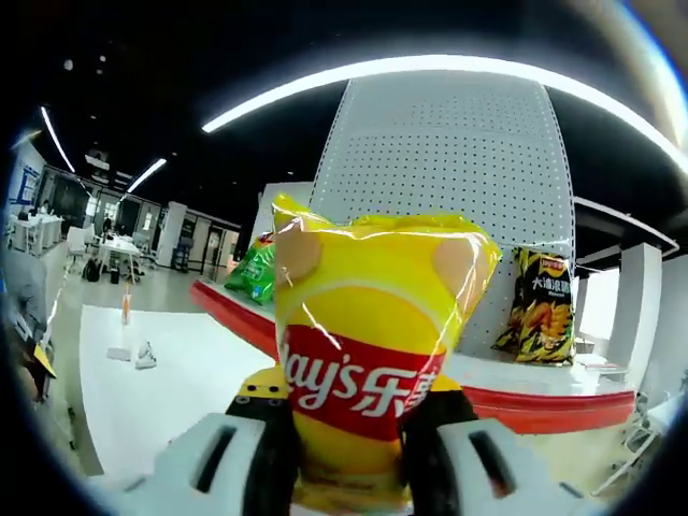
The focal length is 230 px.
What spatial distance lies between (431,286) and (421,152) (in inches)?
21.47

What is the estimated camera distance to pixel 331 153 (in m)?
0.63

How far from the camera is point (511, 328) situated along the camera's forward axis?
1.043 ft

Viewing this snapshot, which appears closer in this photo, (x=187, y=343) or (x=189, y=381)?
(x=189, y=381)

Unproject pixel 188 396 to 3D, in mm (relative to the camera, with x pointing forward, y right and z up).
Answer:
(585, -648, -540)

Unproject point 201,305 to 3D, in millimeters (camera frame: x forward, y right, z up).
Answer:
(308, -252, -79)

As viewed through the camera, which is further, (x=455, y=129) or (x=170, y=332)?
(x=170, y=332)

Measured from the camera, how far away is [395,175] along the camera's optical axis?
0.54 metres

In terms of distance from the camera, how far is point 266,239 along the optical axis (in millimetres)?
384

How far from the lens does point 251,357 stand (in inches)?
45.64

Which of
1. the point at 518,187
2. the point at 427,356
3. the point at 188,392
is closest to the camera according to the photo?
the point at 427,356

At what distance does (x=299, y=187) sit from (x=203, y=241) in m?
4.96

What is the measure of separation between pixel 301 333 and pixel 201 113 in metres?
3.15

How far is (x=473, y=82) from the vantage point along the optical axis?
0.47 meters

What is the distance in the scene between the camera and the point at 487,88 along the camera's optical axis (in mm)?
450

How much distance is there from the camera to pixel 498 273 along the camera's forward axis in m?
0.40

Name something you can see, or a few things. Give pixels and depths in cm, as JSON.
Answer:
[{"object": "black crisp bag", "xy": [541, 304], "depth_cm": 25.7}]

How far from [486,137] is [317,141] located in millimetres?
2413
